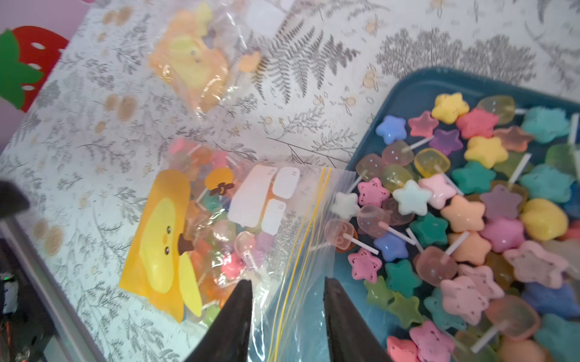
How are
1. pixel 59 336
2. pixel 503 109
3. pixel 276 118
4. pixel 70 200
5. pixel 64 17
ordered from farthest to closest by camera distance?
pixel 64 17 → pixel 70 200 → pixel 59 336 → pixel 276 118 → pixel 503 109

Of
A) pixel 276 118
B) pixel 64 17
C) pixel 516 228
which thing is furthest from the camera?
pixel 64 17

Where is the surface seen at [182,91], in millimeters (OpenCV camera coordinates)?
(-141, -108, 274)

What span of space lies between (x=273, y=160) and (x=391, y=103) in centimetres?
12.1

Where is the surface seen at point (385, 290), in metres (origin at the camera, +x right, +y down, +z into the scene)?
(0.074, 0.079, 0.150)

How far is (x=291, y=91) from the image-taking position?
225 millimetres

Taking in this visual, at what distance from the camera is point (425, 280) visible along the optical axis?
0.453ft

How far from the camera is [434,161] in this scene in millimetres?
157

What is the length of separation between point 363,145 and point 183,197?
18.1 centimetres

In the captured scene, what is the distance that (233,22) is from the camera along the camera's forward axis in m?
0.28

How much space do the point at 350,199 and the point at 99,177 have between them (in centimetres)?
33.9

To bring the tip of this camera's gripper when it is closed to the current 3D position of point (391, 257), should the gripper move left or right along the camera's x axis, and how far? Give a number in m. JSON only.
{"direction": "right", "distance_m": 0.077}

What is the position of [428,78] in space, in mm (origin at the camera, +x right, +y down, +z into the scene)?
(126, -82, 180)

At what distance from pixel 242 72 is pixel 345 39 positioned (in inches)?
4.89

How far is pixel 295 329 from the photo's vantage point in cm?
15.9

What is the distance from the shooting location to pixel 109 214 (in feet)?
0.87

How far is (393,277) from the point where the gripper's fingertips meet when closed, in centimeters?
9.2

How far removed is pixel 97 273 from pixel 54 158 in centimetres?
21.3

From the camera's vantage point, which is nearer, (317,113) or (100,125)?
(317,113)

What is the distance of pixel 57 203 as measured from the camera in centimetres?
30.2

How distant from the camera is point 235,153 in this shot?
9.06 inches

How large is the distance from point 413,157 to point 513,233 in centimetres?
7.4

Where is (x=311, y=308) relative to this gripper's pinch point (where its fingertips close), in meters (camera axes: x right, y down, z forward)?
(0.020, 0.049, 0.069)

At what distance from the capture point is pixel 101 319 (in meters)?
0.24

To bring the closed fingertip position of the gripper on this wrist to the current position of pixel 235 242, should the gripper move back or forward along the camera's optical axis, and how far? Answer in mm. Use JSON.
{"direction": "forward", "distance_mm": 82}

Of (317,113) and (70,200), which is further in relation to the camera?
(70,200)
